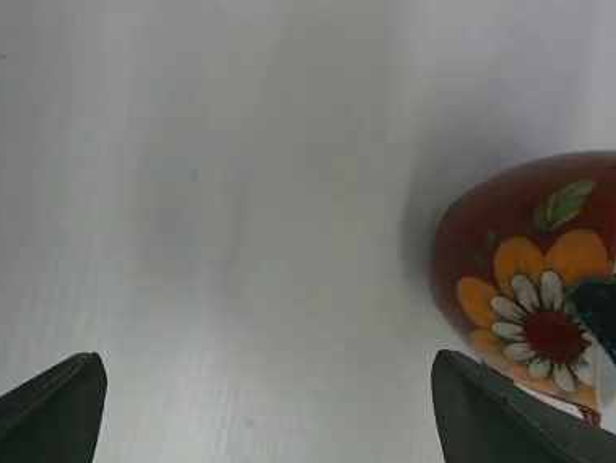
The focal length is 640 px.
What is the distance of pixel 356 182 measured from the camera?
1.009 feet

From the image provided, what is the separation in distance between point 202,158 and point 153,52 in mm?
47

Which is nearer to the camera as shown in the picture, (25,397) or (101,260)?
(25,397)

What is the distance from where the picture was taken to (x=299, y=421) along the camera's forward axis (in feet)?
0.988

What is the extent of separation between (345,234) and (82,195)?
123mm

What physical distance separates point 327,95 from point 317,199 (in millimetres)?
47

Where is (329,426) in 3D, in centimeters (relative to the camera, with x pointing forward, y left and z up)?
(30.9, -1.0, -9.6)

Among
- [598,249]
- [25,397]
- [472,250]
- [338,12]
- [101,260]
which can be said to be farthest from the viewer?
[338,12]

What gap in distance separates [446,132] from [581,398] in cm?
14.3

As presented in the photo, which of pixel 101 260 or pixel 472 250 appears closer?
pixel 101 260

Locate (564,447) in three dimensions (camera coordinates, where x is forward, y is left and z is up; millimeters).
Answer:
(88, -36, -30)

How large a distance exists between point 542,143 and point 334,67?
0.132 meters

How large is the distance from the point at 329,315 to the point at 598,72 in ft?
0.691

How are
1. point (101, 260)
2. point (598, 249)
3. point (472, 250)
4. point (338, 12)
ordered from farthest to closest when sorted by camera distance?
point (338, 12) → point (472, 250) → point (101, 260) → point (598, 249)

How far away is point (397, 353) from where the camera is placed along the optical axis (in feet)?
1.062

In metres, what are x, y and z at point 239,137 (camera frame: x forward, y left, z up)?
(0.280, 0.030, 0.041)

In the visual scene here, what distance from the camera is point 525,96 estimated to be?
351 millimetres

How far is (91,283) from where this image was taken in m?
0.255

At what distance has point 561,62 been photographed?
361 mm

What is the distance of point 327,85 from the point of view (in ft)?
0.978

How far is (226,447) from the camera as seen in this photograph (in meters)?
0.285

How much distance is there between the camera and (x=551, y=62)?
0.358 meters
